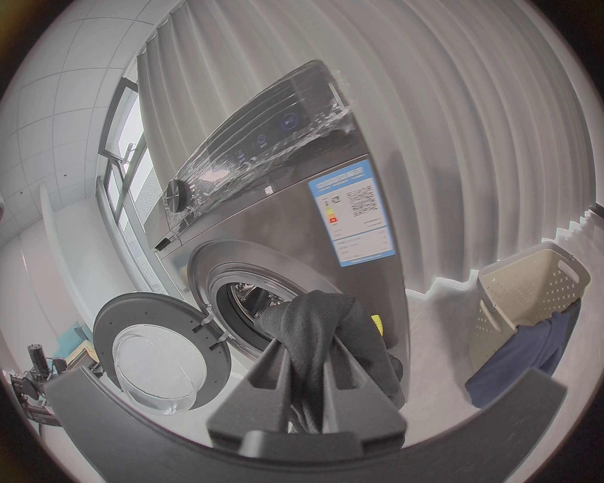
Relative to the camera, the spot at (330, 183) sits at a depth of 16 cm.
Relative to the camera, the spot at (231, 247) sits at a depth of 26 cm.
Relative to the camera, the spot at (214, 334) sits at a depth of 40 cm.
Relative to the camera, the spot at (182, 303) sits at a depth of 37 cm.
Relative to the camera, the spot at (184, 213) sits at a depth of 25 cm.
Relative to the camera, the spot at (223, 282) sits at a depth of 31 cm.
